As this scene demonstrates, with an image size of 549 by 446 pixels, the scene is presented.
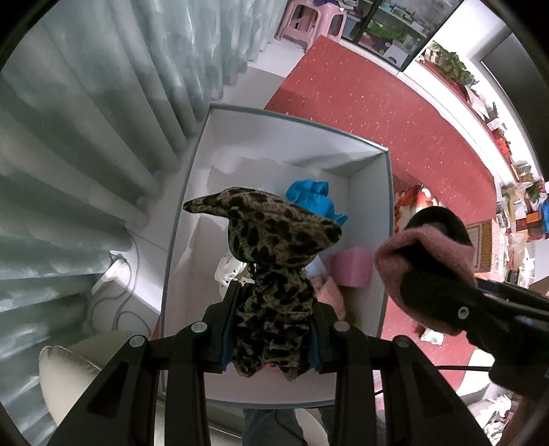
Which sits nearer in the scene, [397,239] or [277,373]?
[397,239]

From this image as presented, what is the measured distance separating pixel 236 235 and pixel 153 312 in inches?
33.36

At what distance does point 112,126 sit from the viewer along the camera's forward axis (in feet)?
1.214

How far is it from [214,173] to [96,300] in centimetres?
89.5

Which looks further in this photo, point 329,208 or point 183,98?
point 183,98

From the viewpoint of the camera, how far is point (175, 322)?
0.600 ft

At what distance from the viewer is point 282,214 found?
85 millimetres

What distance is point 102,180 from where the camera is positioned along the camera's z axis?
17.04 inches

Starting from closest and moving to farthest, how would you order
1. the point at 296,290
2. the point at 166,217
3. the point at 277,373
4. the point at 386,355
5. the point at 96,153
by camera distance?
1. the point at 386,355
2. the point at 296,290
3. the point at 277,373
4. the point at 96,153
5. the point at 166,217

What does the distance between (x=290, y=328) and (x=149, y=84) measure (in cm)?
61.7

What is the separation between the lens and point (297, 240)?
8.3cm

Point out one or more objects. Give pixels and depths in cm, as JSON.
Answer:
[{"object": "leopard-print cloth", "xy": [267, 233], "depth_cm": 8.5}]

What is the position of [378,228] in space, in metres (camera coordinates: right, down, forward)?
(0.122, -0.006, 0.213)

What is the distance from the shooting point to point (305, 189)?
22.5cm

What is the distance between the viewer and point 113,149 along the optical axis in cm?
41.1

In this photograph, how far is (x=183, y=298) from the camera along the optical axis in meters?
0.216

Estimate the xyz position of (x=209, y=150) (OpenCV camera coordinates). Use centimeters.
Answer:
(-7.0, -9.7, 22.6)
